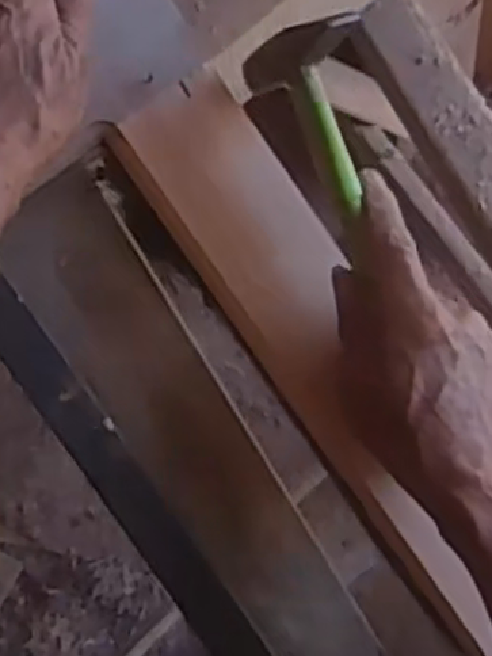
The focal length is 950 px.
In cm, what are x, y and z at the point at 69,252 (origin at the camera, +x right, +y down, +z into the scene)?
(-9.8, -4.1, 53.0)

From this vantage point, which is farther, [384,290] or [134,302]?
[134,302]

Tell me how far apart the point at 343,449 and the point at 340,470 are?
1.2cm

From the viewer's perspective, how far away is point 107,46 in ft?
1.683

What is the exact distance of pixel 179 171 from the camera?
0.514m

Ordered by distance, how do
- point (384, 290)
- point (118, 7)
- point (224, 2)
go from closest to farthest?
point (384, 290) < point (118, 7) < point (224, 2)

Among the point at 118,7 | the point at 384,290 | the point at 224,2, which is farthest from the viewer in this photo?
the point at 224,2

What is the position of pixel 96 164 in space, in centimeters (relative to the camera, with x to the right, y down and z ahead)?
(-8.1, -8.8, 52.1)

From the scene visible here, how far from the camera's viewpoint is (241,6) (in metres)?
0.565

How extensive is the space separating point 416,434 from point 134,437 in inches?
7.05

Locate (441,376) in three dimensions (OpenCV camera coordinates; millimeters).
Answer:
(89, 22, 436)

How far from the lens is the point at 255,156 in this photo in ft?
1.686

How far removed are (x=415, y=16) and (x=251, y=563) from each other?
399 millimetres

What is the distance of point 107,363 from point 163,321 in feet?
0.130

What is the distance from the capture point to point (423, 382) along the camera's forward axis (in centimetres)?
43.3

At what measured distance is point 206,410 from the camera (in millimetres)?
545

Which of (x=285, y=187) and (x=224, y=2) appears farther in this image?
(x=224, y=2)

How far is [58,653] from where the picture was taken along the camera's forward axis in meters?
1.216

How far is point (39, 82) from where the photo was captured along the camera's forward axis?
466 mm

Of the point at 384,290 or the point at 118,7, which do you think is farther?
the point at 118,7

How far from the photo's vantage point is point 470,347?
1.470 ft

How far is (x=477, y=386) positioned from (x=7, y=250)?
10.22 inches

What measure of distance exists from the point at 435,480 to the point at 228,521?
0.510 ft
